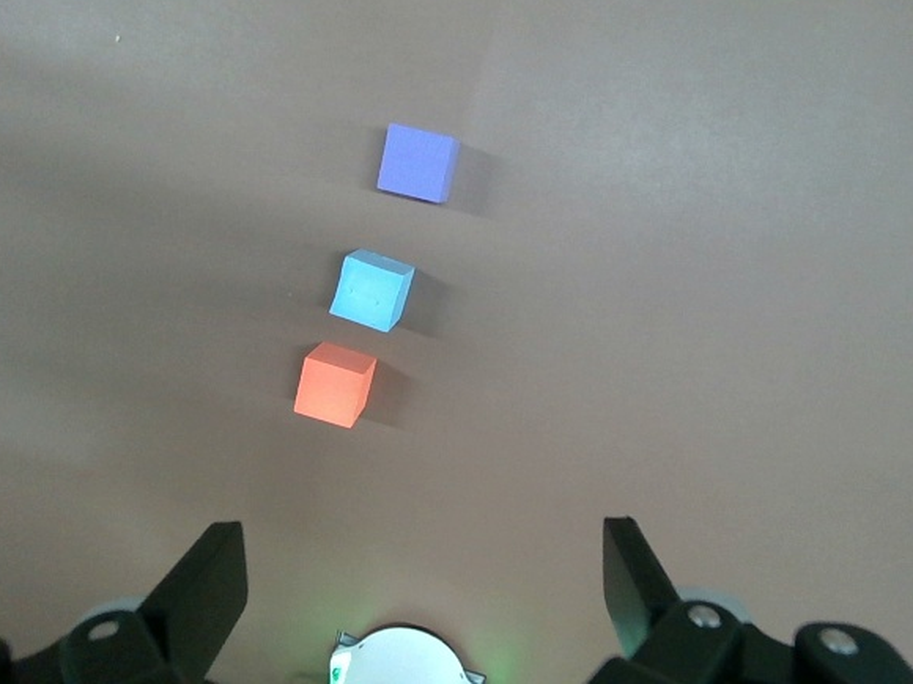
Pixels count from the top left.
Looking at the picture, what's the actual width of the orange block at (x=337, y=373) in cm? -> 6.8cm.
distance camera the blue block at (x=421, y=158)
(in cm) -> 55.5cm.
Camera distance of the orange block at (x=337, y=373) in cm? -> 60.9cm.
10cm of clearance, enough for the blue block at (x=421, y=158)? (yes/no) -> Yes.
